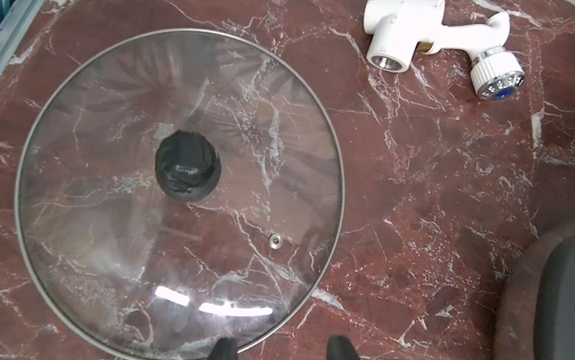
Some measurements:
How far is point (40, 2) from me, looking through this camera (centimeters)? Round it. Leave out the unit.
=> 27
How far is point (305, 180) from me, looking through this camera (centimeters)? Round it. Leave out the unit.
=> 28
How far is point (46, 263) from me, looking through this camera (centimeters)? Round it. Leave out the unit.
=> 23
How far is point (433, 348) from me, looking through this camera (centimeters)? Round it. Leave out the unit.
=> 27
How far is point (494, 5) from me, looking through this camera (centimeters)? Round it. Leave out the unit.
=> 35
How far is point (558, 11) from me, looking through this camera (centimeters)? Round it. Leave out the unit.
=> 36
